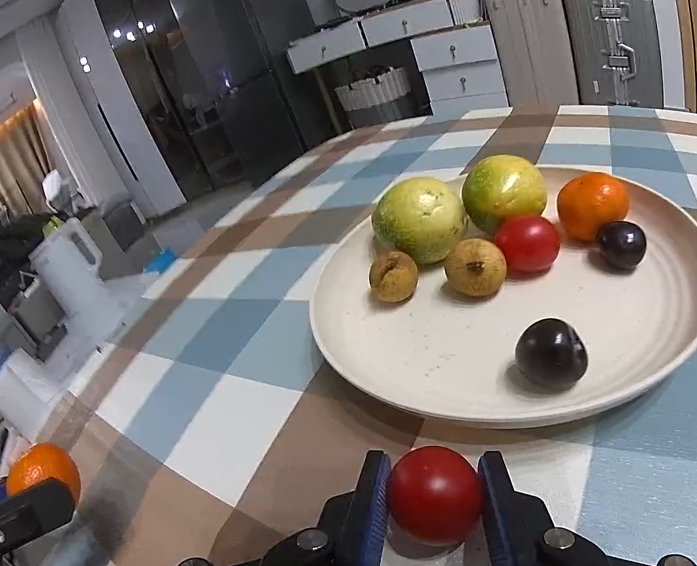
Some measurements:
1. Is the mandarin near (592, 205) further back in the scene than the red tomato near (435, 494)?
yes
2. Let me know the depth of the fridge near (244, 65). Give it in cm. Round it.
233 centimetres
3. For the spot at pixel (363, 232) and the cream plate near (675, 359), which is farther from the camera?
the spot at pixel (363, 232)
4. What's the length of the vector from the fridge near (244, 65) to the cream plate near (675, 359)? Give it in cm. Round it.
281 centimetres
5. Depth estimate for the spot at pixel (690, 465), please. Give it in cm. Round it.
9 centimetres
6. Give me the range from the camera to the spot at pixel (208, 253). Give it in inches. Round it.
17 inches
